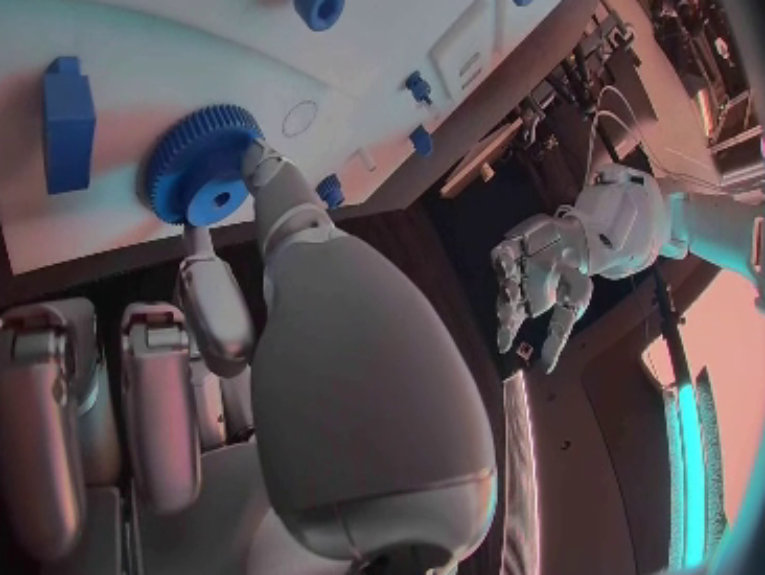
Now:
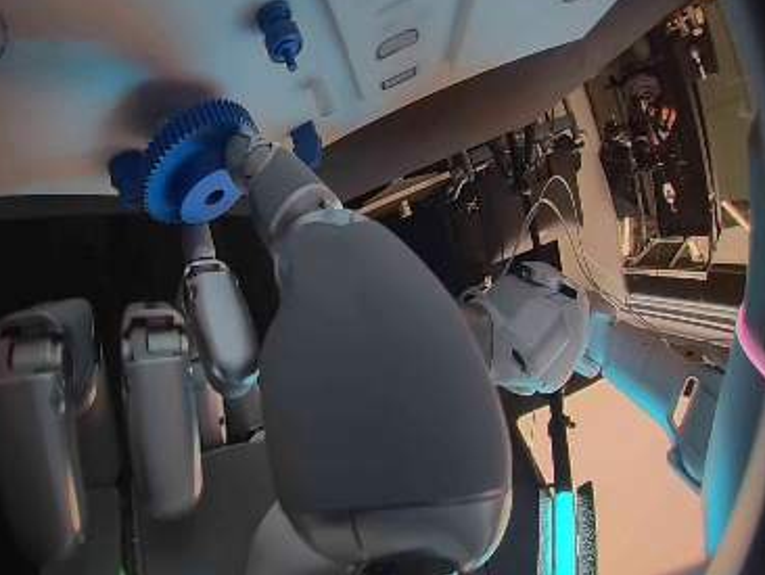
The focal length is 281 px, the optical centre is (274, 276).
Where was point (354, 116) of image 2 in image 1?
[445, 110]
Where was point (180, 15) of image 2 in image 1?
[378, 93]
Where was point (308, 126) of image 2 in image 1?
[420, 128]
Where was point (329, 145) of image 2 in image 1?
[430, 136]
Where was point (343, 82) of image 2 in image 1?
[440, 94]
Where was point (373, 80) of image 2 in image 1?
[458, 87]
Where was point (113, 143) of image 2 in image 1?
[326, 171]
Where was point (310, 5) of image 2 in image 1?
[427, 67]
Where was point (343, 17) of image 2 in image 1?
[444, 67]
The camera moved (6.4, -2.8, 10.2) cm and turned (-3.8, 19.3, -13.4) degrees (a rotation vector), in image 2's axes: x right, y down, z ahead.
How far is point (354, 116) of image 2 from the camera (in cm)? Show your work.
Match in image 1: (445, 110)
Lens distortion: too large to triangulate
Estimated depth ≈ 20.3 cm
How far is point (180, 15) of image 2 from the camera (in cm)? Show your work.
Match in image 1: (378, 93)
Lens distortion: too large to triangulate
Estimated depth ≈ 7.5 cm
